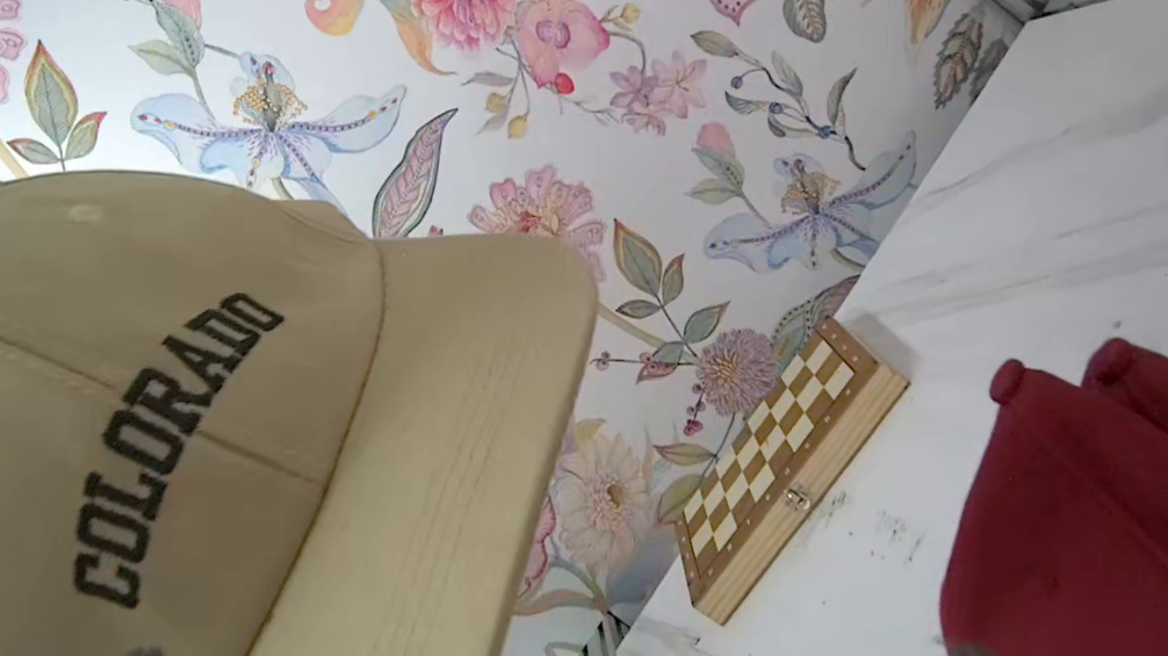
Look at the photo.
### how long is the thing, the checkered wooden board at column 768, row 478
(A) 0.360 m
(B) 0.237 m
B

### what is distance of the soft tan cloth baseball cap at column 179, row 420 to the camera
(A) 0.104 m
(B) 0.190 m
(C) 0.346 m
B

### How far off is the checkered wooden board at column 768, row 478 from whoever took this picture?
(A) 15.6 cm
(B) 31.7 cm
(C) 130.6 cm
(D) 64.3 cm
D

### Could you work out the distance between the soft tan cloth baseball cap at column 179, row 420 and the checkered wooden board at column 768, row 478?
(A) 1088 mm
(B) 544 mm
B

